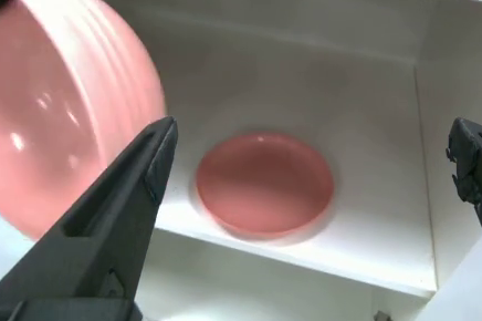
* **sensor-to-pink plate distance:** 17 inches
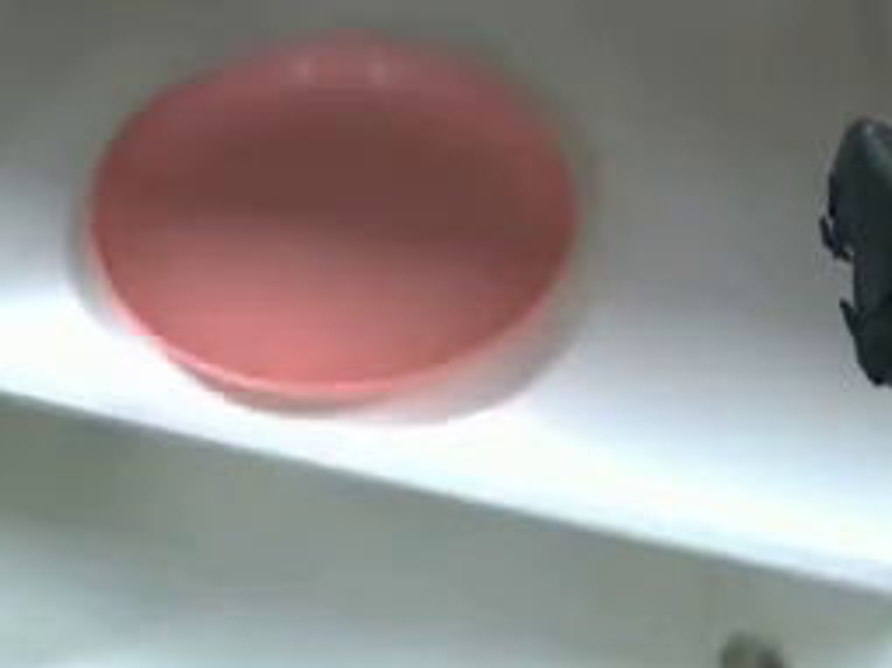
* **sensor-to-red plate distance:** 16 inches
